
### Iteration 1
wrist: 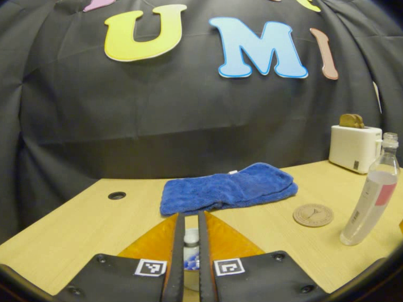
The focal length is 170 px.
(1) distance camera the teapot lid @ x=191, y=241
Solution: The teapot lid @ x=191, y=241 has a depth from the camera of 0.096 m.
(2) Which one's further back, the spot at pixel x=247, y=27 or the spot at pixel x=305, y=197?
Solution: Between the spot at pixel x=247, y=27 and the spot at pixel x=305, y=197, the greater distance from the camera belongs to the spot at pixel x=247, y=27.
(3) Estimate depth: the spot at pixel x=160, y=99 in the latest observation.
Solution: The camera's distance to the spot at pixel x=160, y=99 in the latest observation comes out to 0.547 m.
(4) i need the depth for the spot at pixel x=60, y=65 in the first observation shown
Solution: The spot at pixel x=60, y=65 in the first observation shown appears at a camera distance of 0.429 m.

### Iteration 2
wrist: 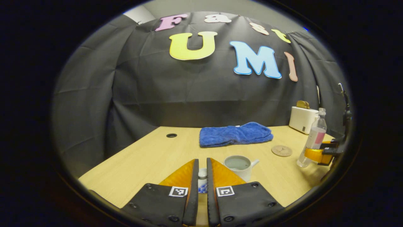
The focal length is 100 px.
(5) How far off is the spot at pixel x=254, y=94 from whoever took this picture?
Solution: By my estimate, the spot at pixel x=254, y=94 is 0.591 m from the camera.

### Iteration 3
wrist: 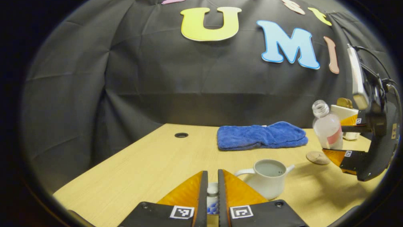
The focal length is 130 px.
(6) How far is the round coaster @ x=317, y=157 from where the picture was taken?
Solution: The z-distance from the camera to the round coaster @ x=317, y=157 is 0.262 m.
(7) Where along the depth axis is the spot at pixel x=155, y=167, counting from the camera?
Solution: From the lens, the spot at pixel x=155, y=167 is about 0.285 m away.
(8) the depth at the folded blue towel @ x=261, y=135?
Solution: Measured from the camera, the folded blue towel @ x=261, y=135 is 0.415 m away.
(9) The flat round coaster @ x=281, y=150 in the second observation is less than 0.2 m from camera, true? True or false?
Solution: false

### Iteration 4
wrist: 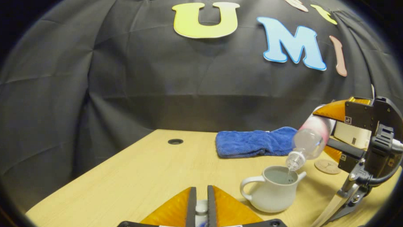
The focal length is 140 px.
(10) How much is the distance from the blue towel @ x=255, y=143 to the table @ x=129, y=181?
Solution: The Euclidean distance from the blue towel @ x=255, y=143 to the table @ x=129, y=181 measures 0.370 m.
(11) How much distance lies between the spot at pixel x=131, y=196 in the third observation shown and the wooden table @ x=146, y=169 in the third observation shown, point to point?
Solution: The distance from the spot at pixel x=131, y=196 in the third observation shown to the wooden table @ x=146, y=169 in the third observation shown is 0.106 m.
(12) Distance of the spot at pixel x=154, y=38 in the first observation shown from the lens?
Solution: The camera's distance to the spot at pixel x=154, y=38 in the first observation shown comes out to 0.485 m.
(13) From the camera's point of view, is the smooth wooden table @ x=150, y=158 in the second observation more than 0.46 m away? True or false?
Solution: false
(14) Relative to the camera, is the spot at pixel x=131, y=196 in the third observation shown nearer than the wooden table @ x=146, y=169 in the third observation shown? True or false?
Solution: true
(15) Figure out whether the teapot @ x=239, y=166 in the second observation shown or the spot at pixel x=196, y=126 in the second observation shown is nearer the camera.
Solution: For the spot at pixel x=196, y=126 in the second observation shown versus the teapot @ x=239, y=166 in the second observation shown, closer to the camera is the teapot @ x=239, y=166 in the second observation shown.
